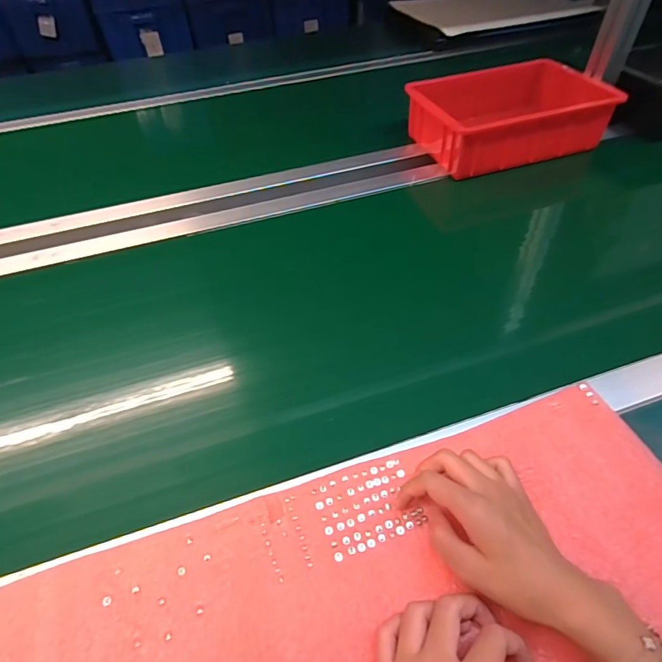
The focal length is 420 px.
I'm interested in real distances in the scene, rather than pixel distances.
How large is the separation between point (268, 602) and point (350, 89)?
1.640 metres

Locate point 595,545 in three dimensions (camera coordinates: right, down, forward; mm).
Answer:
(197, 160, 315)

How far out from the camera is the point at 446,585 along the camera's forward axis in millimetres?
300

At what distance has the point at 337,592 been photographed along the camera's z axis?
303mm

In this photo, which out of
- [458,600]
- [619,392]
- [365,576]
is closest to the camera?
[458,600]

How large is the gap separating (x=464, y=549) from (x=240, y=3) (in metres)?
2.535

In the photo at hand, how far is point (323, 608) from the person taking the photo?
0.296 meters

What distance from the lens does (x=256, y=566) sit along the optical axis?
314 mm

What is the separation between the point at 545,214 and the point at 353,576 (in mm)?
925

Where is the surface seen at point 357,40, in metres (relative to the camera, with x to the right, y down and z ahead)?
(0.145, -1.568, 2.281)

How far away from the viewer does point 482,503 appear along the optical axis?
0.289 metres

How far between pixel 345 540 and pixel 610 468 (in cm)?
22.6

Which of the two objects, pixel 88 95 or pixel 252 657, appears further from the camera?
pixel 88 95

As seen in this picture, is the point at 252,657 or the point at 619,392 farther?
the point at 619,392

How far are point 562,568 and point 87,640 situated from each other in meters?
0.320

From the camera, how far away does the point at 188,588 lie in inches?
12.13

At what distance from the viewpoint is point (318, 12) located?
217.8 centimetres

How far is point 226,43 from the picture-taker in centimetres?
213.3

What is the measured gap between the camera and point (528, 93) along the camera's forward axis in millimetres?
812

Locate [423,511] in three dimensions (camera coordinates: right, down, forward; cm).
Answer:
(7.3, 14.4, 33.7)

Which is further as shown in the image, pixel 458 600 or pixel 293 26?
pixel 293 26

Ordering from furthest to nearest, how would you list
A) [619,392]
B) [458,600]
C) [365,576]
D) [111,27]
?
[111,27] > [619,392] > [365,576] > [458,600]

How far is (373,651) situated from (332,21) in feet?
8.736
